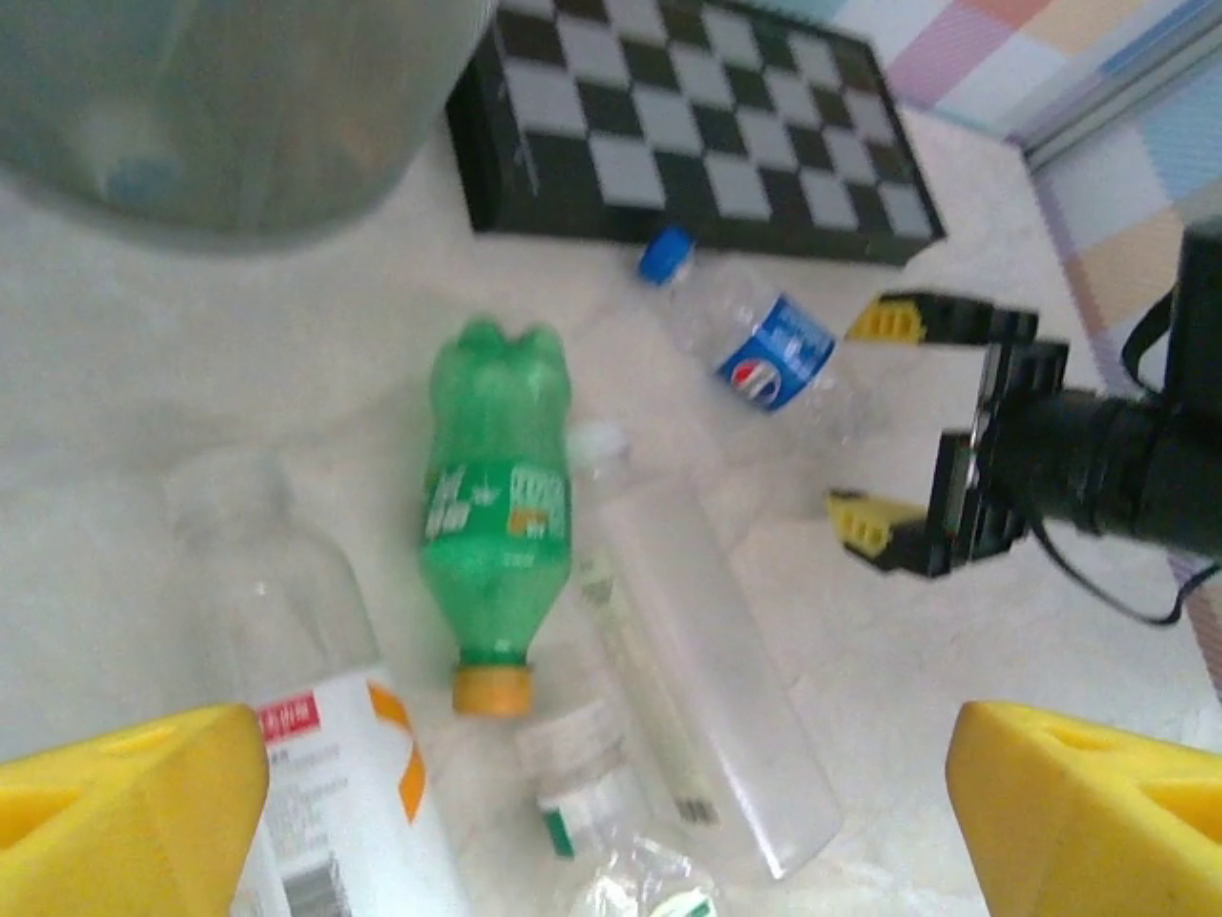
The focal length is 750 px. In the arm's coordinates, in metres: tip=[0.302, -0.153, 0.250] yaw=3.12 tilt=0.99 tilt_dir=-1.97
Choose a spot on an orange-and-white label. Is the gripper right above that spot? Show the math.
Orange-and-white label: pixel (350, 841)
Where the gripper would land: (334, 781)
Gap right in the picture ≈ 0.006 m
Gap up in the picture ≈ -0.016 m
Picture right, in the arm's axes = (cos(yaw), sin(yaw)) = (cos(3.12), sin(3.12)) = (-1.000, 0.022)
Picture up, in the arm's axes = (-sin(yaw), cos(yaw)) = (-0.022, -1.000)
Move = gap right × picture right + gap up × picture up = 0.006 × (-1.000, 0.022) + (-0.016) × (-0.022, -1.000) = (-0.006, 0.016) m
Target = tip + move = (0.302, -0.153) + (-0.006, 0.016) = (0.296, -0.137) m
Distance to move = √((-0.006)² + 0.016²) = 0.017 m
Lined up (within 0.02 m)? 0.017 < 0.02, so yes
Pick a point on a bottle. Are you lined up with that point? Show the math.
Bottle: pixel (493, 554)
Where the gripper would land: (334, 781)
Gap right in the picture ≈ 0.048 m
Gap up in the picture ≈ 0.079 m
Picture right, in the arm's axes = (cos(yaw), sin(yaw)) = (cos(3.12), sin(3.12)) = (-1.000, 0.022)
Picture up, in the arm's axes = (-sin(yaw), cos(yaw)) = (-0.022, -1.000)
Move = gap right × picture right + gap up × picture up = 0.048 × (-1.000, 0.022) + 0.079 × (-0.022, -1.000) = (-0.050, -0.078) m
Target = tip + move = (0.302, -0.153) + (-0.050, -0.078) = (0.252, -0.231) m
Distance to move = √((-0.050)² + (-0.078)²) = 0.093 m
Lined up (within 0.02 m)? 0.093 ≥ 0.02, so no
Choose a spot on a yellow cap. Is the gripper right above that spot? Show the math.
Yellow cap: pixel (485, 688)
Where the gripper would land: (334, 781)
Gap right in the picture ≈ 0.055 m
Gap up in the picture ≈ 0.034 m
Picture right, in the arm's axes = (cos(yaw), sin(yaw)) = (cos(3.12), sin(3.12)) = (-1.000, 0.022)
Picture up, in the arm's axes = (-sin(yaw), cos(yaw)) = (-0.022, -1.000)
Move = gap right × picture right + gap up × picture up = 0.055 × (-1.000, 0.022) + 0.034 × (-0.022, -1.000) = (-0.056, -0.033) m
Target = tip + move = (0.302, -0.153) + (-0.056, -0.033) = (0.246, -0.186) m
Distance to move = √((-0.056)² + (-0.033)²) = 0.065 m
Lined up (within 0.02 m)? 0.065 ≥ 0.02, so no
